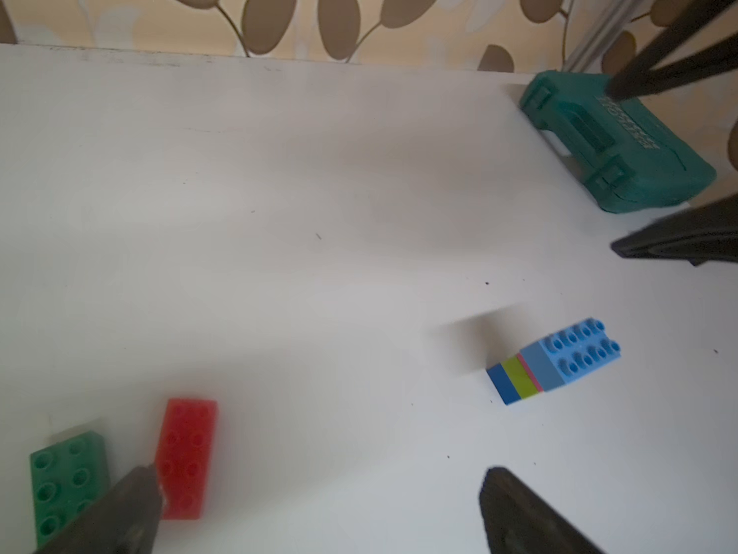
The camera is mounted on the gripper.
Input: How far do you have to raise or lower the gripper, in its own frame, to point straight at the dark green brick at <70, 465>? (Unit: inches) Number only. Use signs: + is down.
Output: 3.1
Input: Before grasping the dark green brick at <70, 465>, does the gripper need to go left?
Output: Yep.
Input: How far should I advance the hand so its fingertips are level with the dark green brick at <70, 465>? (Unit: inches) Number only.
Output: 2.6
